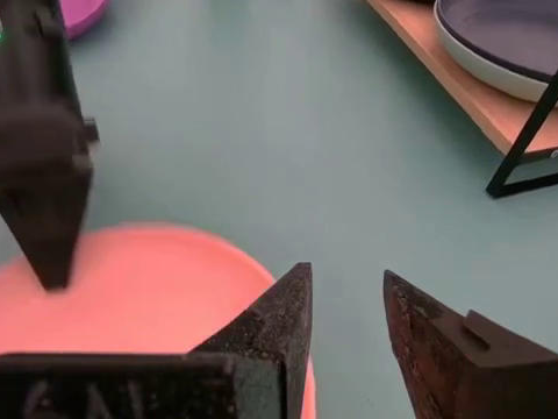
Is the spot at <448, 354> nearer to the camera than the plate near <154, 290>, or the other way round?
The spot at <448, 354>

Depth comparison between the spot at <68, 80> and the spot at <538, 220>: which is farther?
The spot at <538, 220>

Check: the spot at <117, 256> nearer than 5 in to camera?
No

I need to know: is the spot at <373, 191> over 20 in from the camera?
No

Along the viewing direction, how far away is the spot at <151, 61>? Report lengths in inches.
15.4 in

